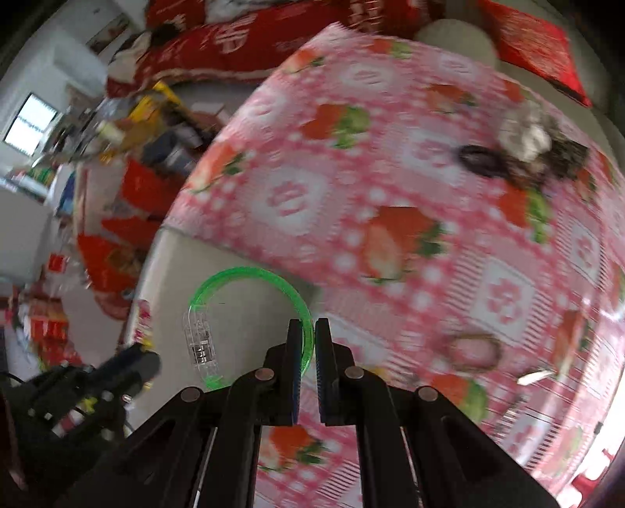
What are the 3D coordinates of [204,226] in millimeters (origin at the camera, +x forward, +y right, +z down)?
(286, -130, -50)

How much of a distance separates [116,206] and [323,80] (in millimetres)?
613

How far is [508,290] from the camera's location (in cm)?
17.7

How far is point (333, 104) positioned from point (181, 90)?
178.6 centimetres

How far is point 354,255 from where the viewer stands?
0.228 m

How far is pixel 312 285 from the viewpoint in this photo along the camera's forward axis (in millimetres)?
217

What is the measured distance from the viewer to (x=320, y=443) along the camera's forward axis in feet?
0.639

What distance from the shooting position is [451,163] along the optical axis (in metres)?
0.219

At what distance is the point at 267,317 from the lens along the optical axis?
0.231 m

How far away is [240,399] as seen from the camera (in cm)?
6.2

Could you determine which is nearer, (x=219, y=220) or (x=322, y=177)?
(x=322, y=177)

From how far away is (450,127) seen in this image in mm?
228

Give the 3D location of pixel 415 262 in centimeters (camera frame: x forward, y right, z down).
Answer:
(21.1, 10.3, -0.4)

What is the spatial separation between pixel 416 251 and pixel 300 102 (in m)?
0.265

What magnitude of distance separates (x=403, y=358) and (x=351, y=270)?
9.7 cm

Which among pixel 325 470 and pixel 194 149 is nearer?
pixel 325 470

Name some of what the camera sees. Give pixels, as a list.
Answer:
- brownish bracelet (474,347)
- green bangle (250,312)

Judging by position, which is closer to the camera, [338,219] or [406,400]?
[406,400]
